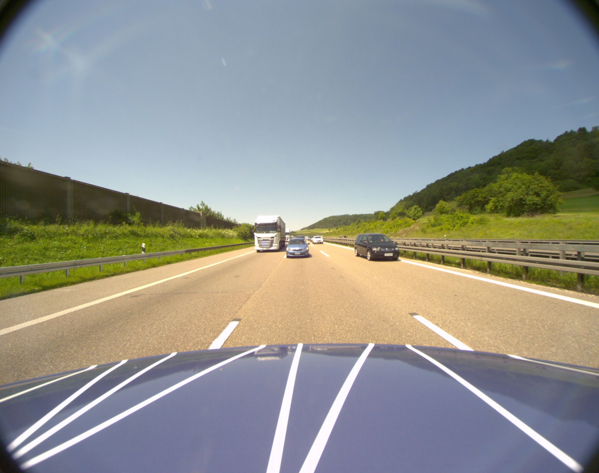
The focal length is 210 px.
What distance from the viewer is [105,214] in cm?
1689

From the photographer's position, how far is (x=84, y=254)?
11.8 metres

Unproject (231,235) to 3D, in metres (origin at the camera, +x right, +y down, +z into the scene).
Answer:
(-13.47, -0.57, 40.89)

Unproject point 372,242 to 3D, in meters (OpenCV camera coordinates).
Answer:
(4.91, 0.26, 14.36)

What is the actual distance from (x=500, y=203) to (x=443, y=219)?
63.3 feet

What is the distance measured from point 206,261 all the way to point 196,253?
3.95m

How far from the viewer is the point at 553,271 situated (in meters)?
5.77

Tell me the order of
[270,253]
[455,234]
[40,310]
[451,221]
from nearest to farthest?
1. [40,310]
2. [270,253]
3. [455,234]
4. [451,221]

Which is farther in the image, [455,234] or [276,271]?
[455,234]

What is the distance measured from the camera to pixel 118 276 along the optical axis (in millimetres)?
9667

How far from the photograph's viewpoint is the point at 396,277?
8.08 m

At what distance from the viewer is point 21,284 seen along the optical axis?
266 inches

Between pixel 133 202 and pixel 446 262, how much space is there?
25.4 metres

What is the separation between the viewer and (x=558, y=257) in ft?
22.4

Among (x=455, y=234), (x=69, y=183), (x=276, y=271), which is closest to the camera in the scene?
(x=276, y=271)

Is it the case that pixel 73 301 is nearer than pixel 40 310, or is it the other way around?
pixel 40 310

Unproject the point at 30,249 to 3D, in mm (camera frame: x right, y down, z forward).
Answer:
(-12703, 504, 9896)

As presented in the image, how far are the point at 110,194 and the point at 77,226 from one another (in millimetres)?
5046

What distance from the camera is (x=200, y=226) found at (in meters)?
34.2

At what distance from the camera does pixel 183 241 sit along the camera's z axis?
2305cm

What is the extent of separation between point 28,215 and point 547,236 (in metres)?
45.9

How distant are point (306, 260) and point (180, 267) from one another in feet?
25.6

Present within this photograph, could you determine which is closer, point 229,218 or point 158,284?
point 158,284
